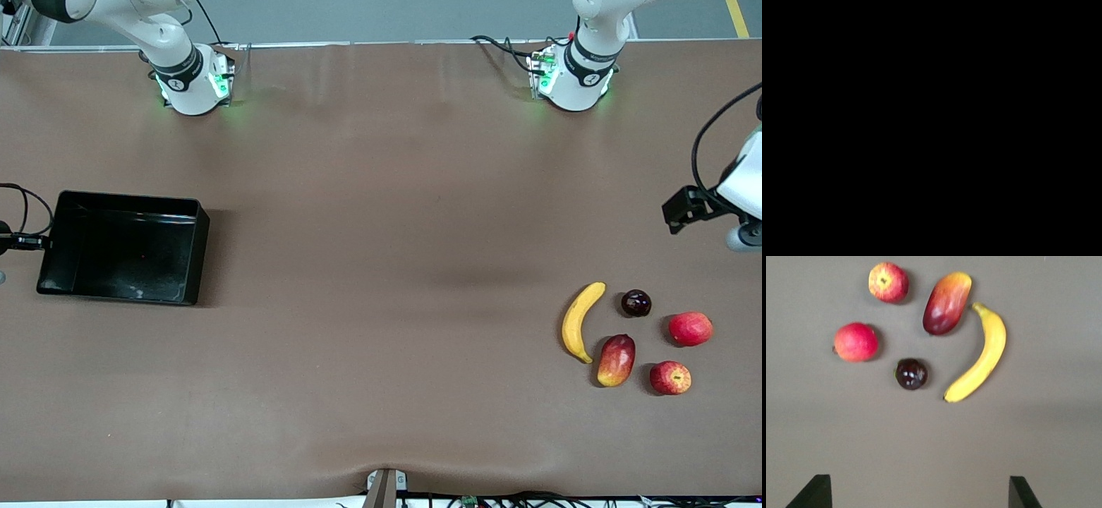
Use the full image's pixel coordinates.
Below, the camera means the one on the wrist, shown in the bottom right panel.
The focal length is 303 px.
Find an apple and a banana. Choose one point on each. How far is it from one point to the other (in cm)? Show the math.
Apple: at (888, 283), depth ≈ 52.2 cm
Banana: at (984, 355), depth ≈ 53.8 cm
Offset across the image ≈ 21.0 cm
Depth offset = 53.8 − 52.2 = 1.6 cm
Straight-line distance = √(offset across the image² + depth offset²) = √(21.0² + 1.6²) = 21.1 cm
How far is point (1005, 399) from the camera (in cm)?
57.6
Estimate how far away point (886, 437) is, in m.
0.625
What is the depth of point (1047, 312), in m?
0.545
